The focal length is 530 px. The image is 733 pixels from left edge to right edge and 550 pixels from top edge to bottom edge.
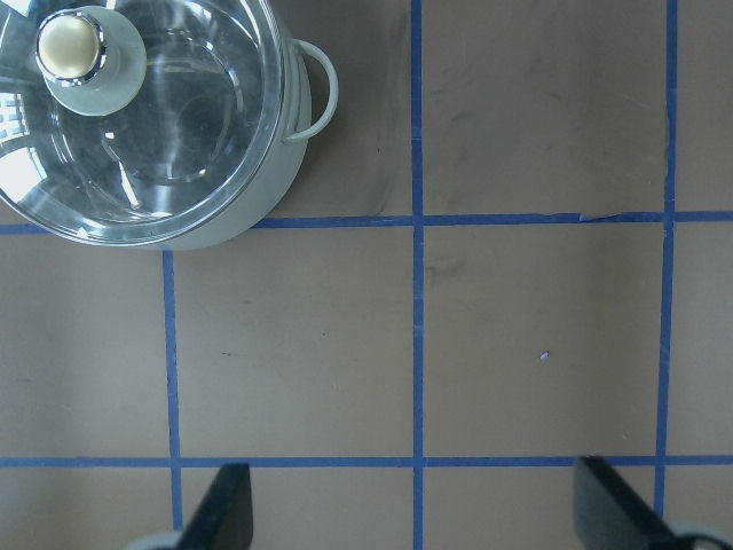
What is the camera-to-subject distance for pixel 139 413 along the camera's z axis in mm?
527

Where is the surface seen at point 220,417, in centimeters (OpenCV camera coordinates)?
(-15.2, 14.5, 52.5)

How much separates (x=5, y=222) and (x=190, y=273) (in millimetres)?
190

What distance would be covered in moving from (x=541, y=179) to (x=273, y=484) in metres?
0.396

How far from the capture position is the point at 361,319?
1.682 feet

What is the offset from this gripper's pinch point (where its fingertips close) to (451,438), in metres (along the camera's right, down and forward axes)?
(0.066, 0.104, 0.360)

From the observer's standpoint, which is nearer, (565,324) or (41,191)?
(41,191)

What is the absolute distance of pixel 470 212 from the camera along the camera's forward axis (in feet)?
1.644

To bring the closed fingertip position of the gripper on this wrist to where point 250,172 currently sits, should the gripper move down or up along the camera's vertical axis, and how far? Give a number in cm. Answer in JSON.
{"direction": "up", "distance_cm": 13.0}

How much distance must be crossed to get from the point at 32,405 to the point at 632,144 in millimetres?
637

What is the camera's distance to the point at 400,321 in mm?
512

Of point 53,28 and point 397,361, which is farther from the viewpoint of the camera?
point 397,361

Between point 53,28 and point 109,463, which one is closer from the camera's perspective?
point 53,28

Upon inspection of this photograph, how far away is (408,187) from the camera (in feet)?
1.644

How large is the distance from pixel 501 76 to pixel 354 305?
0.254 metres

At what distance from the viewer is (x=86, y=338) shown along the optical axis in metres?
0.523

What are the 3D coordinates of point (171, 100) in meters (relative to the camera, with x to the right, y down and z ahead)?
(-0.164, -0.139, 0.428)

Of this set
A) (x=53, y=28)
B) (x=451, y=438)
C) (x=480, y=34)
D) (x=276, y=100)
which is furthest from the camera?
(x=451, y=438)

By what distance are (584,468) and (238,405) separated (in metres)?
0.439

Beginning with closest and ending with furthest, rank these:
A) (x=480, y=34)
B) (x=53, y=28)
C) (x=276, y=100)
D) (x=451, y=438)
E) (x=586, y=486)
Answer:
(x=586, y=486)
(x=53, y=28)
(x=276, y=100)
(x=480, y=34)
(x=451, y=438)

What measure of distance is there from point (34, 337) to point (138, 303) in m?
0.112

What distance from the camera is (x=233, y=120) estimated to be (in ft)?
1.416

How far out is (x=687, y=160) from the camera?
490 mm

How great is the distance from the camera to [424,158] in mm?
498

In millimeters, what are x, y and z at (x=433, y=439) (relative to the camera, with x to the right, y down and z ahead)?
(59, 165, 520)

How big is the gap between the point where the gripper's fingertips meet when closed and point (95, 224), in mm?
331

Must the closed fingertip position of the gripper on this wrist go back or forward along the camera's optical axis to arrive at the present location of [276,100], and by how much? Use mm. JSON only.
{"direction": "forward", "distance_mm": 213}
